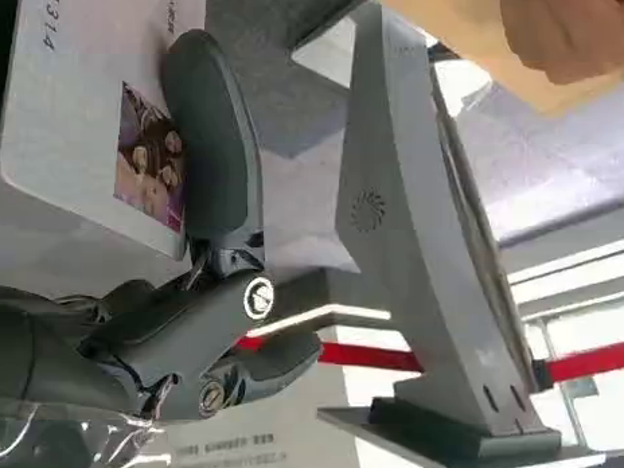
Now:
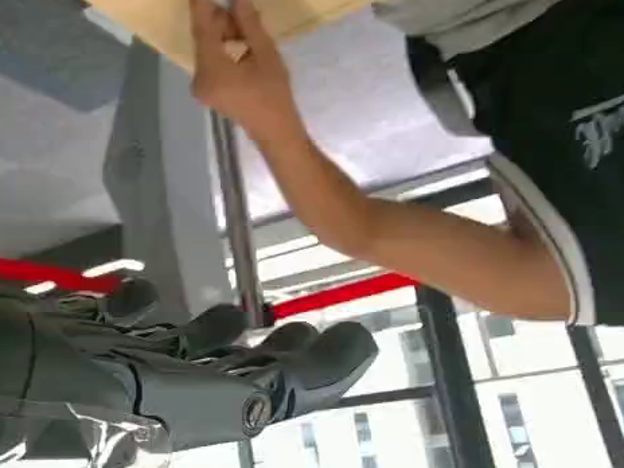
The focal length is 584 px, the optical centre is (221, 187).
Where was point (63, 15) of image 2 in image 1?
[270, 62]
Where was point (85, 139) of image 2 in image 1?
[291, 184]
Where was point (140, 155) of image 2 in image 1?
[379, 201]
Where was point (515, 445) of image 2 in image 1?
out of view
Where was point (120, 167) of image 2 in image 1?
[356, 215]
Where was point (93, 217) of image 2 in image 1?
[299, 260]
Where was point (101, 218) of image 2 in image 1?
[309, 261]
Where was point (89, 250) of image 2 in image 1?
[293, 294]
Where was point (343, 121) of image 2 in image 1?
[584, 132]
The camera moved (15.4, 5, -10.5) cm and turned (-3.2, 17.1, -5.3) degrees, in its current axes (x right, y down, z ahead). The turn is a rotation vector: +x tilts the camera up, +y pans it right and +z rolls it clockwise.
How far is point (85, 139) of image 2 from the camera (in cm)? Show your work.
Same point in image 1: (291, 184)
Lens distortion: small
Corrected for the turn = (291, 184) rotated by (3.2, -17.1, 5.3) degrees = (117, 149)
Parallax in x = 117 - 85 = 32 px
Pixels from centre = 117 - 221 = -104 px
Depth = (focal length * move right - pixels from centre * move ahead) / parallax = (584 * 15.4 - (-104) * (-10.5)) / 32 = (8993.6 - 1092) / 32 = 7901.6 / 32 = 246.9 cm
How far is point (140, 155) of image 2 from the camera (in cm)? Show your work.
Same point in image 1: (379, 201)
Lens distortion: small
Corrected for the turn = (379, 201) rotated by (3.2, -17.1, 5.3) degrees = (201, 174)
Parallax in x = 201 - 140 = 61 px
Pixels from centre = 201 - 221 = -20 px
Depth = (focal length * move right - pixels from centre * move ahead) / parallax = (584 * 15.4 - (-20) * (-10.5)) / 61 = (8993.6 - 210) / 61 = 8783.6 / 61 = 144.0 cm
